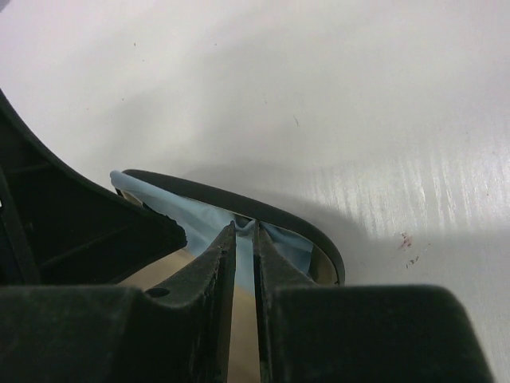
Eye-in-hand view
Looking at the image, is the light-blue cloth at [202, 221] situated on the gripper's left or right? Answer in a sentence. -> I'd say left.
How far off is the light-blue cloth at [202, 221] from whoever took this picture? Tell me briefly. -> Roughly 0.173 m.
